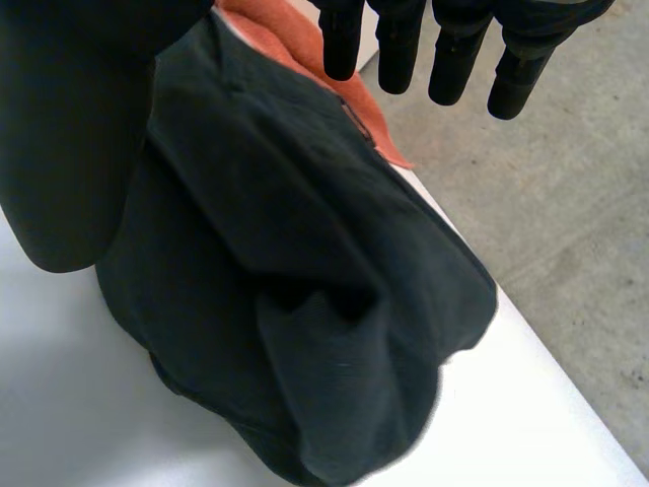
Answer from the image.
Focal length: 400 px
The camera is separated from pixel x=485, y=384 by 0.330m.
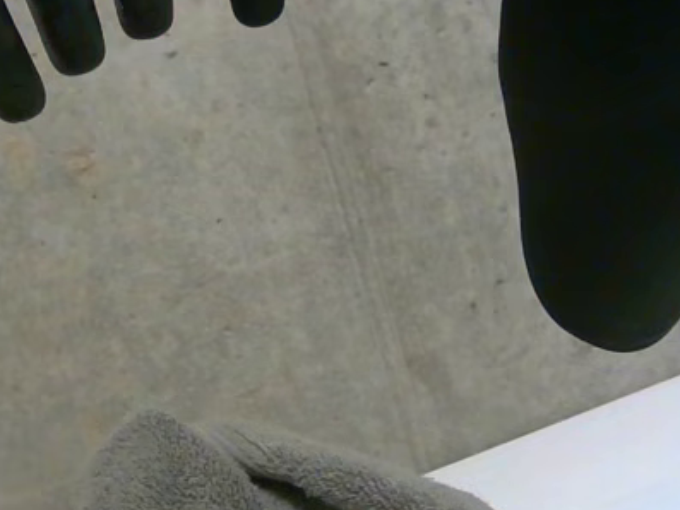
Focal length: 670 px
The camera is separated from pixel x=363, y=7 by 0.701m.
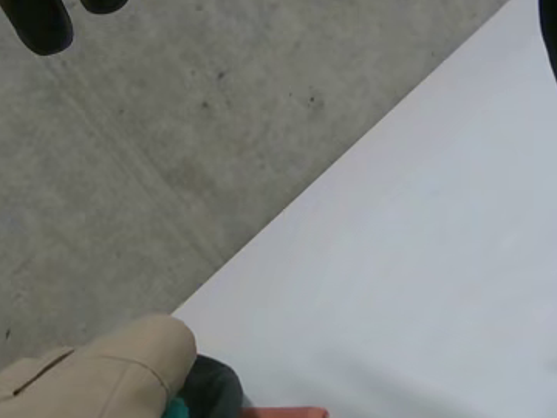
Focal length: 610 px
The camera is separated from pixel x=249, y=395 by 0.419m.
